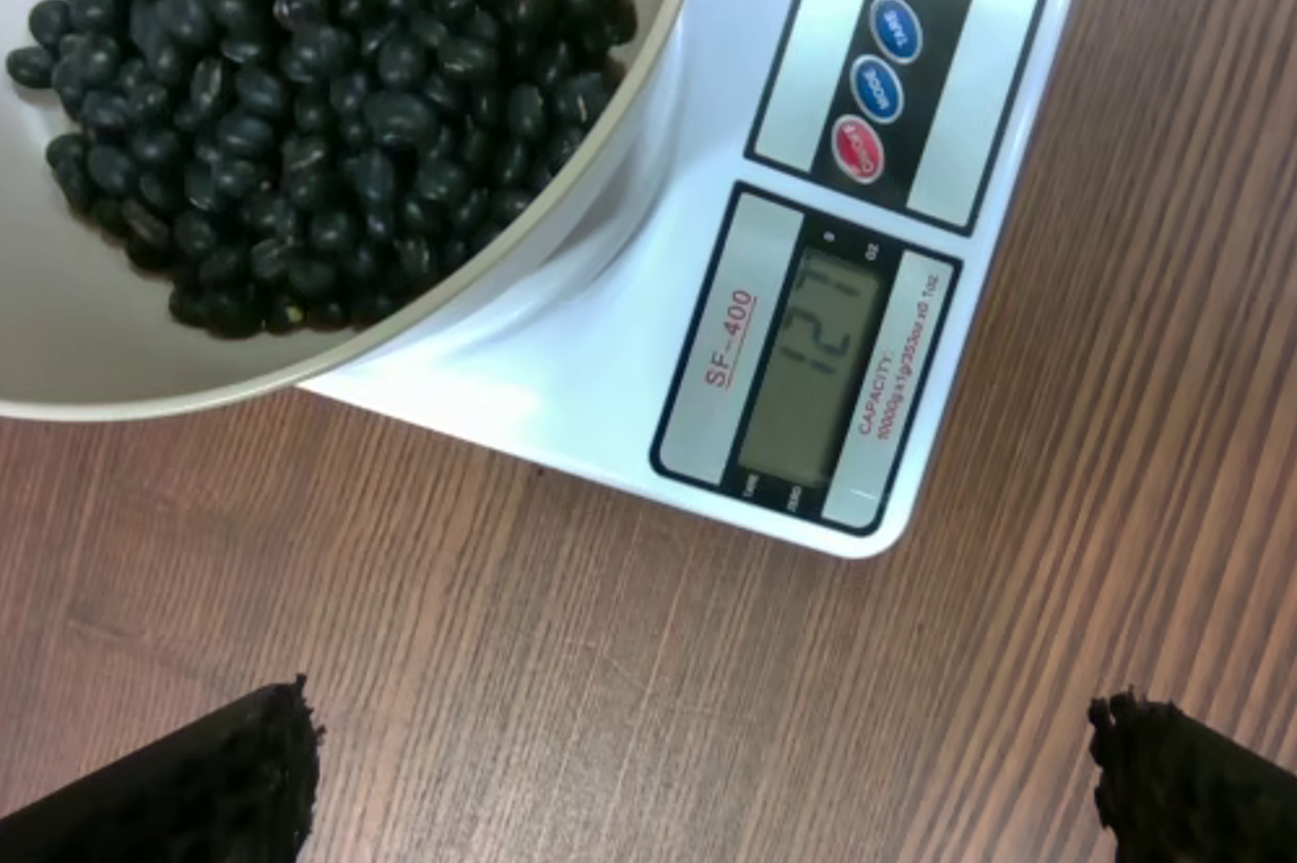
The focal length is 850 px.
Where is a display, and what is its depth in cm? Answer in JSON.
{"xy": [809, 388], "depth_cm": 19.1}
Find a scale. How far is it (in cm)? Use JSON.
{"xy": [710, 367], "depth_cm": 18.8}
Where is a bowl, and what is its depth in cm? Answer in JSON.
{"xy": [40, 336], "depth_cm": 13.9}
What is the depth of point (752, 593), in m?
0.210
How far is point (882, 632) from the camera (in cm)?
21.0
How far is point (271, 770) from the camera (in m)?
0.086
